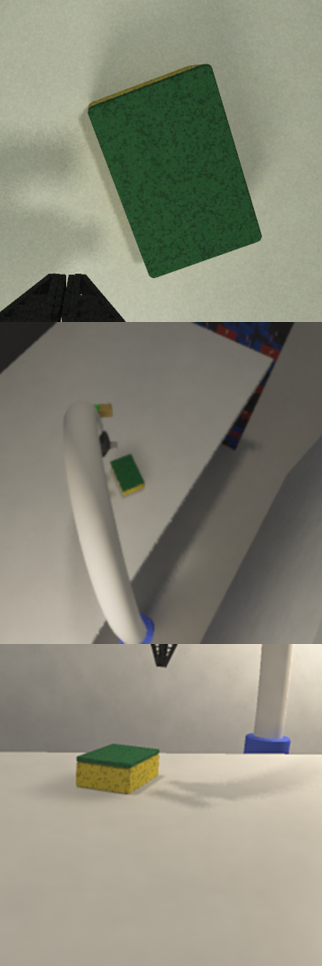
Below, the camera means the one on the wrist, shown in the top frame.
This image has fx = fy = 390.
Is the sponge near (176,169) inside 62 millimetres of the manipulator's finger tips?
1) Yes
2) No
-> 2
